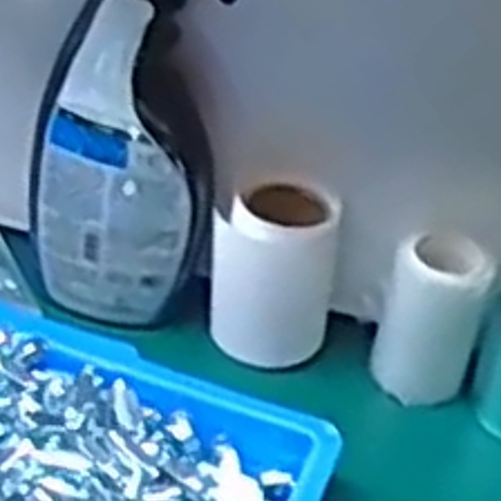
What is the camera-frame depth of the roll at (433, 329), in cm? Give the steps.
Edges: (455, 232), (402, 405)
Real size across the line of sight ≈ 9.1 cm
Apparent size = √((455 − 402)² + (405 − 232)²) = 181 px
Focal length ≈ 1390 px
Distance = focal length × real size ÷ apparent size = 1390 × 9.1 ÷ 181 = 69.9 cm
